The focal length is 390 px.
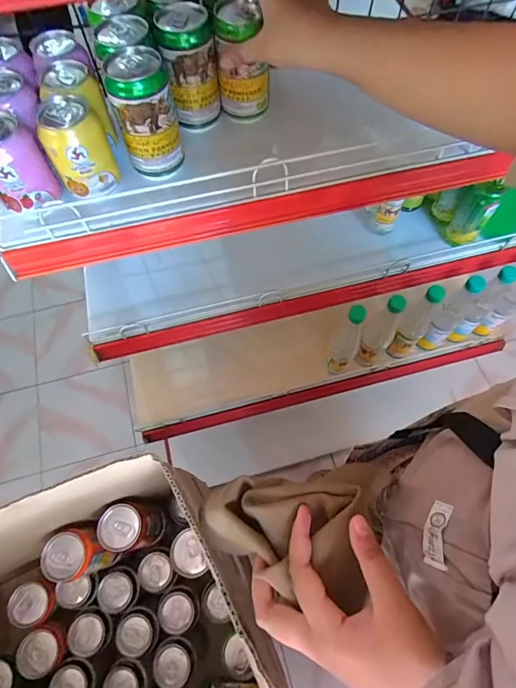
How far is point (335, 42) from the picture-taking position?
1.147 feet

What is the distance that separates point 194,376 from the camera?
0.889 meters

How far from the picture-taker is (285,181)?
1.475 feet

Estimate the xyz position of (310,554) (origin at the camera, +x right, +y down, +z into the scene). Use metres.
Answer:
(0.039, 0.158, 0.290)

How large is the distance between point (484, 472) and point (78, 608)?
0.615 m

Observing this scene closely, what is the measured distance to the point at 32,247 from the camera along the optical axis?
1.427 ft

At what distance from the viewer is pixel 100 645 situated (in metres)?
0.576

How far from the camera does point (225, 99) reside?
1.628ft

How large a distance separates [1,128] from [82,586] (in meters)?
0.641

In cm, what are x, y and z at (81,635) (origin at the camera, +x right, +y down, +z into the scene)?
(-26.5, 43.7, 58.0)

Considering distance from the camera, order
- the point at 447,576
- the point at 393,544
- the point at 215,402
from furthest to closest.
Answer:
the point at 215,402
the point at 393,544
the point at 447,576

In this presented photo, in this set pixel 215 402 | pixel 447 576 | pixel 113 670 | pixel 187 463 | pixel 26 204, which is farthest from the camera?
pixel 187 463

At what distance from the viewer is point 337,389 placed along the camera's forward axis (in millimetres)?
893

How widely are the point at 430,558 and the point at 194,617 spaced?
44.5 centimetres

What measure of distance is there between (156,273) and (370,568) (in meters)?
0.569

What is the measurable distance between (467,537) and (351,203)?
382 millimetres

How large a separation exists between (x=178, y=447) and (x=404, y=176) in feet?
2.868

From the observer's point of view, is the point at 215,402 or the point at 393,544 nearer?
the point at 393,544

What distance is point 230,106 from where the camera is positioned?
500mm

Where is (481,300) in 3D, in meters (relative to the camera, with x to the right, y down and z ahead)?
(0.444, -0.086, 0.770)

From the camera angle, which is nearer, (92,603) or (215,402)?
(92,603)

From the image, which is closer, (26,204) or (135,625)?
(26,204)

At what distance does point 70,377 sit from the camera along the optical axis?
132.6cm
